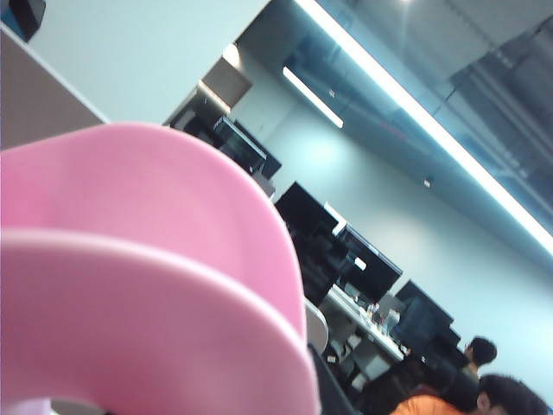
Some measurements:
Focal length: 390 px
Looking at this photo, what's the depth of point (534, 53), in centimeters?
306.2 centimeters
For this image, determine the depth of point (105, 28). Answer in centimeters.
199.5 centimeters
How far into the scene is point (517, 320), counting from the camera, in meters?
4.196 meters
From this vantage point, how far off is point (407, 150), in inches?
205.5 inches
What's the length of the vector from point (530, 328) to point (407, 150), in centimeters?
247.9 centimeters
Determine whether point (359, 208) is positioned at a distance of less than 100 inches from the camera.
no
